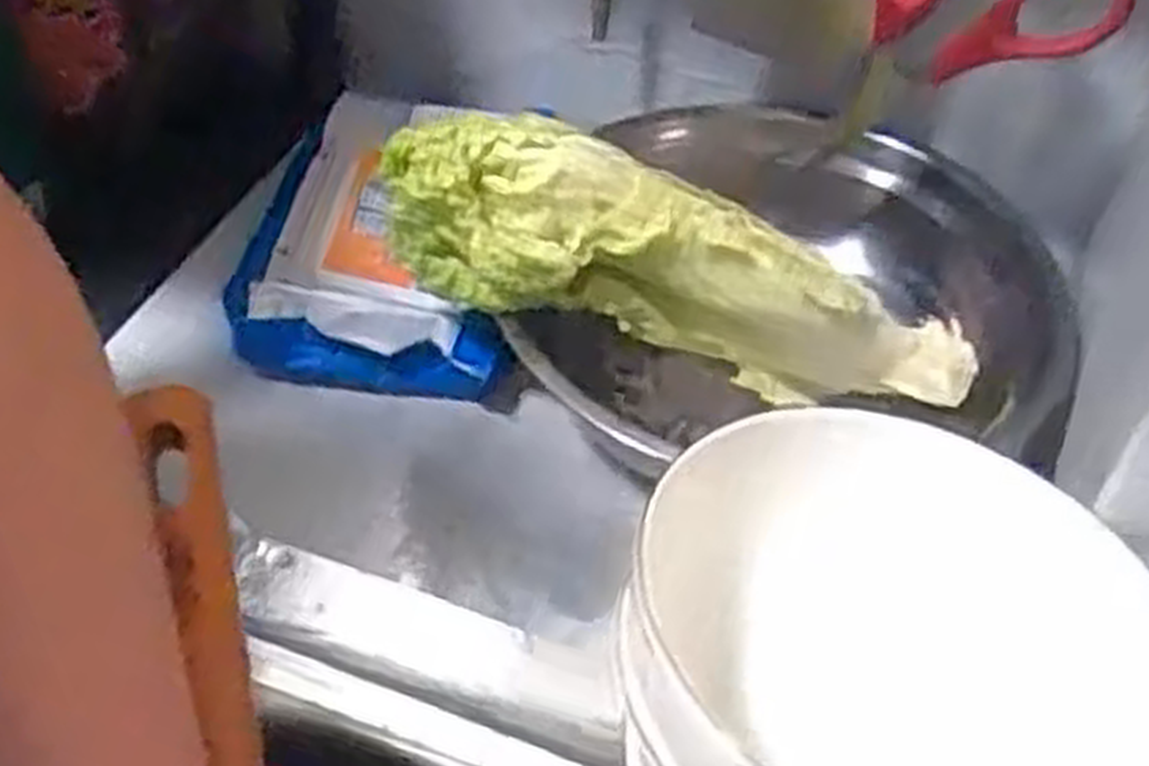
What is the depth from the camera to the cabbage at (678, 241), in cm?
47.9
